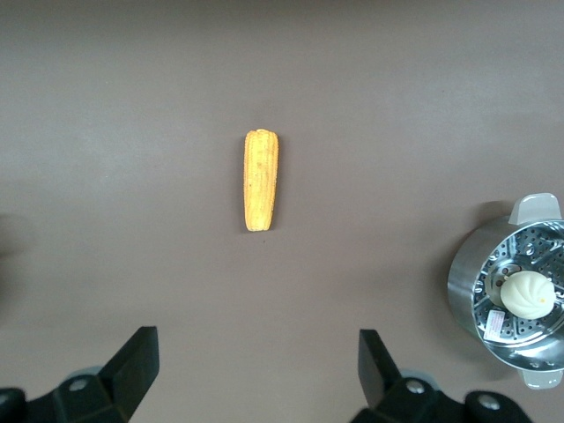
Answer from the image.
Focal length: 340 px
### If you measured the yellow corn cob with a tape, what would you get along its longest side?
155 mm

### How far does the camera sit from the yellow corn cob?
506 mm

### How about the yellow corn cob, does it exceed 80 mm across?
no

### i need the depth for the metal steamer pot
574 mm

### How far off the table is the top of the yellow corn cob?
48 mm

